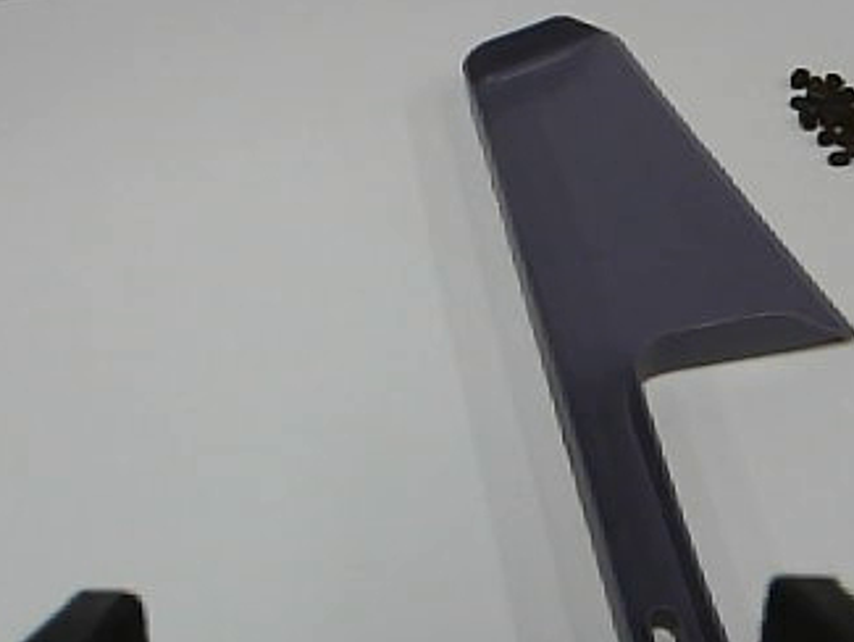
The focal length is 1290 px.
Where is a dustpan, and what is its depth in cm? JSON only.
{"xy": [647, 264], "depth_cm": 49.6}
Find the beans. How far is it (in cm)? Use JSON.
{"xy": [850, 124], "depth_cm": 54.7}
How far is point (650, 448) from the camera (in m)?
0.435
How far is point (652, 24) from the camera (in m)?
0.608
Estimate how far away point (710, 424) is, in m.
0.447
